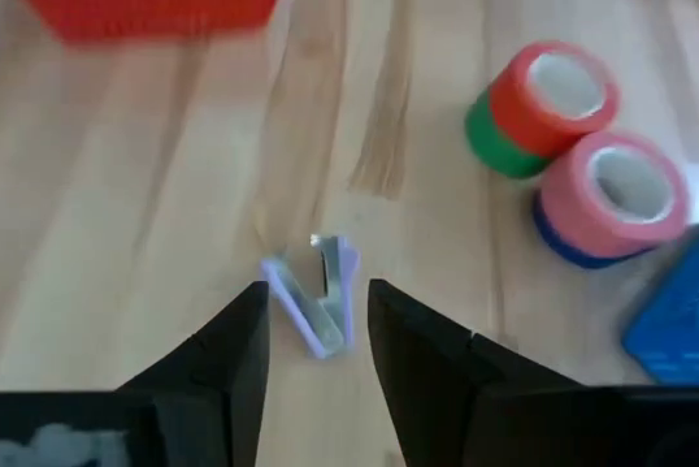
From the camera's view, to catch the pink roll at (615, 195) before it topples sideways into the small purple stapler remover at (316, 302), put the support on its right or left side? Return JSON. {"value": "left"}
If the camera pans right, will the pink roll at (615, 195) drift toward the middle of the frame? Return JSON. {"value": "yes"}
